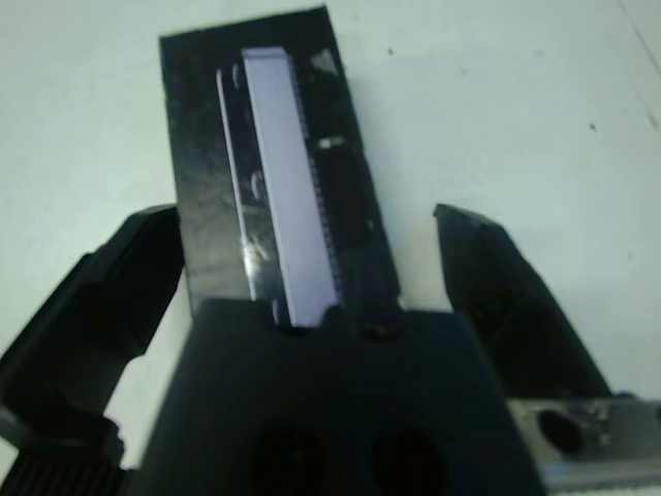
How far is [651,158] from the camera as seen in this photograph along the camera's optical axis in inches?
4.68

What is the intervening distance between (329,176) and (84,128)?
9.0 cm

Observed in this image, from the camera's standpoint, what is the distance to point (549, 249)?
11.0 cm

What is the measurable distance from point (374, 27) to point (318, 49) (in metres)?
0.04

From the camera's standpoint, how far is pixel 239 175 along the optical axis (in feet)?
0.28

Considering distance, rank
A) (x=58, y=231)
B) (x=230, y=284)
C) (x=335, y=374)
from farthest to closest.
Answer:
(x=58, y=231), (x=230, y=284), (x=335, y=374)

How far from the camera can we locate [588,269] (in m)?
0.11

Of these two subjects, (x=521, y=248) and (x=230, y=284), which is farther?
(x=521, y=248)

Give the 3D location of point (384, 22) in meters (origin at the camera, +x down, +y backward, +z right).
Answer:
(-0.089, -0.119, 0.028)

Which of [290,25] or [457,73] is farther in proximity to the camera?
[457,73]

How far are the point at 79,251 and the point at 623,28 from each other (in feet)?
0.79

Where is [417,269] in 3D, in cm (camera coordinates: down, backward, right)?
(0.7, -10.6, 3.7)

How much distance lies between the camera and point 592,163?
11.6cm

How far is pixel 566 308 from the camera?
0.353ft

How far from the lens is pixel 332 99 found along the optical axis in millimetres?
90

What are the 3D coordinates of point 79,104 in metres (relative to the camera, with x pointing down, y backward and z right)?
(-0.051, -0.107, -0.083)

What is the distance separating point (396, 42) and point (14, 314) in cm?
16.5

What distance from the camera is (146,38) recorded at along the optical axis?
112mm

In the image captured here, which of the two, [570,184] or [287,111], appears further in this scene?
[570,184]

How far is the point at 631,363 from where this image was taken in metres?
0.11

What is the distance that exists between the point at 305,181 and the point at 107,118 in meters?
0.08

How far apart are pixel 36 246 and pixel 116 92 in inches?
2.35

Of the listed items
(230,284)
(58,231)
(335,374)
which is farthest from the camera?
(58,231)
